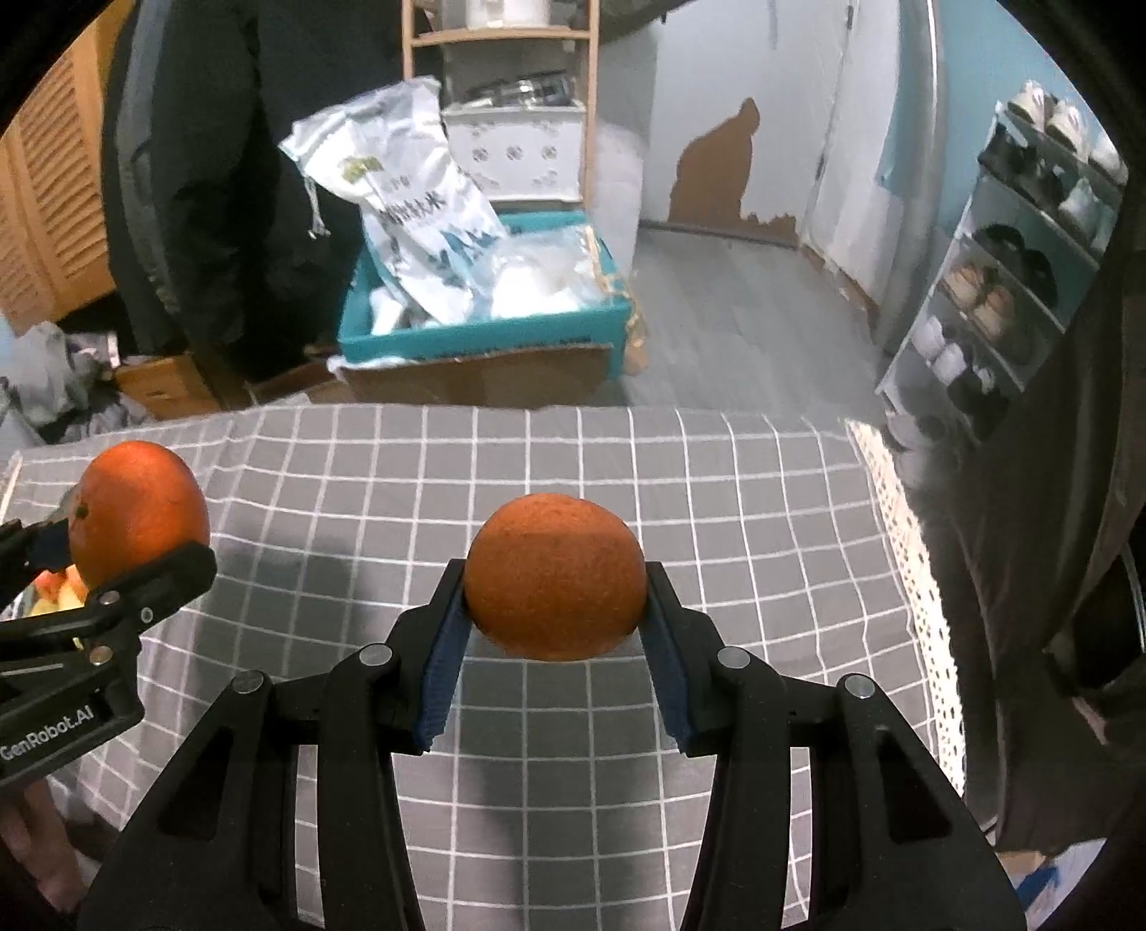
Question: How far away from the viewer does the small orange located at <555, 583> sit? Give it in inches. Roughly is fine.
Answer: About 4 in

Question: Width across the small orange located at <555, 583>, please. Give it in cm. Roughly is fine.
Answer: About 4 cm

